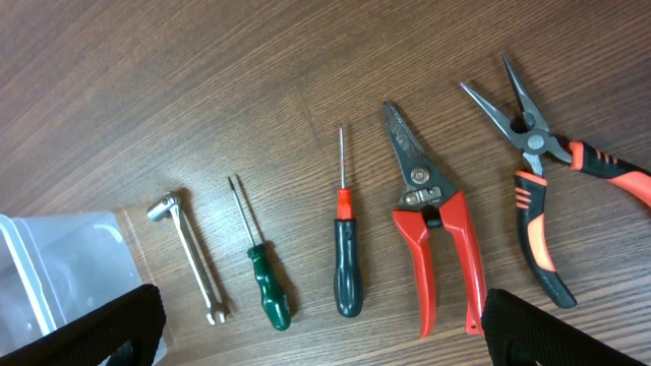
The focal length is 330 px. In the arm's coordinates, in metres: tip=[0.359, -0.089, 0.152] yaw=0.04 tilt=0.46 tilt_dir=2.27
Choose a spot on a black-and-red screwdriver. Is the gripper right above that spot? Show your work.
Black-and-red screwdriver: at (349, 284)
Where the gripper would land: (385, 212)
Error right in the picture ≈ -0.024 m
Error up in the picture ≈ -0.052 m
Picture right, in the arm's axes = (cos(yaw), sin(yaw)) = (cos(0.04), sin(0.04)) = (0.999, 0.040)
Picture up, in the arm's axes = (-sin(yaw), cos(yaw)) = (-0.040, 0.999)
Move = error right × picture right + error up × picture up = -0.024 × (0.999, 0.040) + (-0.052) × (-0.040, 0.999) = (-0.022, -0.053) m
Goal = tip + move = (0.359, -0.089) + (-0.022, -0.053) = (0.337, -0.142) m
Length of the move = √((-0.022)² + (-0.053)²) = 0.057 m
Lined up (within 0.02 m)? 0.057 ≥ 0.02, so no
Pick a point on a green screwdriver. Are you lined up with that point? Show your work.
Green screwdriver: at (275, 299)
Where the gripper would land: (385, 212)
Error right in the picture ≈ -0.087 m
Error up in the picture ≈ -0.075 m
Picture right, in the arm's axes = (cos(yaw), sin(yaw)) = (cos(0.04), sin(0.04)) = (0.999, 0.040)
Picture up, in the arm's axes = (-sin(yaw), cos(yaw)) = (-0.040, 0.999)
Move = error right × picture right + error up × picture up = -0.087 × (0.999, 0.040) + (-0.075) × (-0.040, 0.999) = (-0.084, -0.078) m
Goal = tip + move = (0.359, -0.089) + (-0.084, -0.078) = (0.275, -0.167) m
Length of the move = √((-0.084)² + (-0.078)²) = 0.115 m
Lined up (within 0.02 m)? 0.115 ≥ 0.02, so no
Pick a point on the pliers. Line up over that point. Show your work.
Pliers: at (432, 206)
Where the gripper would land: (385, 212)
Error right in the picture ≈ 0.033 m
Error up in the picture ≈ 0.008 m
Picture right, in the arm's axes = (cos(yaw), sin(yaw)) = (cos(0.04), sin(0.04)) = (0.999, 0.040)
Picture up, in the arm's axes = (-sin(yaw), cos(yaw)) = (-0.040, 0.999)
Move = error right × picture right + error up × picture up = 0.033 × (0.999, 0.040) + 0.008 × (-0.040, 0.999) = (0.033, 0.009) m
Goal = tip + move = (0.359, -0.089) + (0.033, 0.009) = (0.392, -0.080) m
Length of the move = √(0.033² + 0.009²) = 0.034 m
Lined up already (within 0.02 m)? 0.034 ≥ 0.02, so no
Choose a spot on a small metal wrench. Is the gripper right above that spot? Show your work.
Small metal wrench: at (166, 207)
Where the gripper would land: (385, 212)
Error right in the picture ≈ -0.198 m
Error up in the picture ≈ -0.004 m
Picture right, in the arm's axes = (cos(yaw), sin(yaw)) = (cos(0.04), sin(0.04)) = (0.999, 0.040)
Picture up, in the arm's axes = (-sin(yaw), cos(yaw)) = (-0.040, 0.999)
Move = error right × picture right + error up × picture up = -0.198 × (0.999, 0.040) + (-0.004) × (-0.040, 0.999) = (-0.198, -0.012) m
Goal = tip + move = (0.359, -0.089) + (-0.198, -0.012) = (0.161, -0.101) m
Length of the move = √((-0.198)² + (-0.012)²) = 0.198 m
Lined up (within 0.02 m)? 0.198 ≥ 0.02, so no
